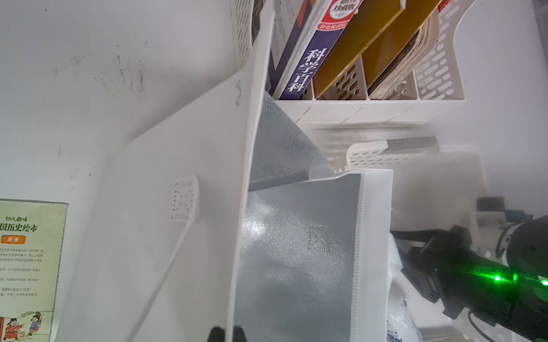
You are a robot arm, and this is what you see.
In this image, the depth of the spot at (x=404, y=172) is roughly 51.1 centimetres.
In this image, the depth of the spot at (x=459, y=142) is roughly 56.7 centimetres.
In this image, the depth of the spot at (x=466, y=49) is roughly 62.5 centimetres.
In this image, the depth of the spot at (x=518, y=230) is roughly 27.6 centimetres.
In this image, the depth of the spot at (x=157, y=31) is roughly 42.3 centimetres.
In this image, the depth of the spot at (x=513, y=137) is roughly 61.1 centimetres.
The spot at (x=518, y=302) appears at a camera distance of 27.2 centimetres.
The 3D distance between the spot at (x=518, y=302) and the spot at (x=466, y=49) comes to 51.1 centimetres.
